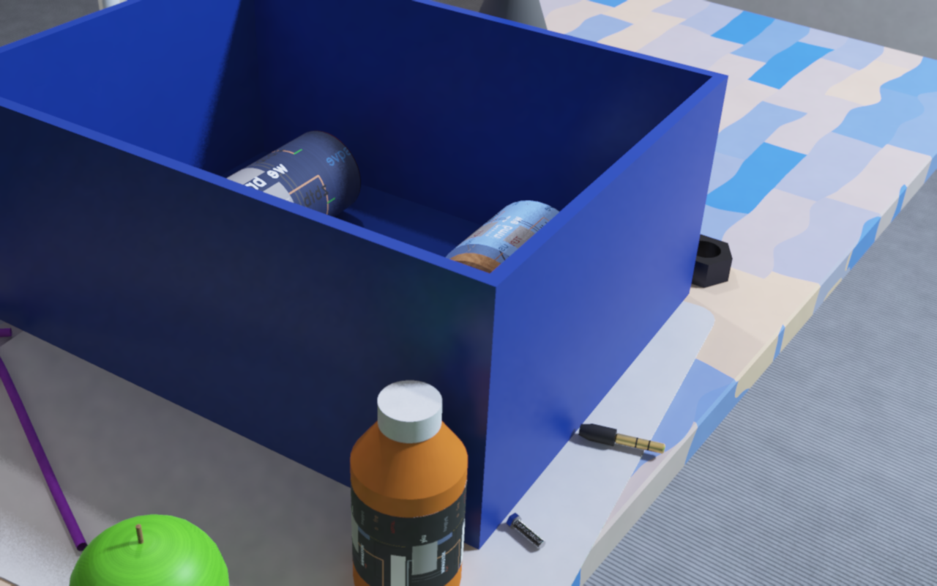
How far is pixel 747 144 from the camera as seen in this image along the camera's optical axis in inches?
40.72

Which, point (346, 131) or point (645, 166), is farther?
point (346, 131)

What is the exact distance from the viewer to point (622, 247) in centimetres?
65.1

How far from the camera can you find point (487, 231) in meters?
0.731

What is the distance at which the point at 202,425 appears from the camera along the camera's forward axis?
679 millimetres

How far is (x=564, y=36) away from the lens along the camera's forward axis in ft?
2.533

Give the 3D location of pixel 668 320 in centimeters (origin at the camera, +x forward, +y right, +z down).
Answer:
(79.1, 14.1, 1.9)

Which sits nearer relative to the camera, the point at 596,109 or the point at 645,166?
the point at 645,166

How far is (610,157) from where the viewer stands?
793 millimetres

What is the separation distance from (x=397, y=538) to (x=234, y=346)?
165 mm

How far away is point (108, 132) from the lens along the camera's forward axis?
811 millimetres

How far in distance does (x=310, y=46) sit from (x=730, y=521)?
49.68 inches

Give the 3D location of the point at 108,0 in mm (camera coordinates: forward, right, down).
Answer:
(1861, -596, -484)

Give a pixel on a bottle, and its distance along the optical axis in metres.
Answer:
[408, 493], 0.520 metres

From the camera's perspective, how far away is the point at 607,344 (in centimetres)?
68.7

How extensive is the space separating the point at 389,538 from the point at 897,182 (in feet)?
2.117

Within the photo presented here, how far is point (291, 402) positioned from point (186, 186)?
0.134 m

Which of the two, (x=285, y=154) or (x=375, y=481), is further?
(x=285, y=154)
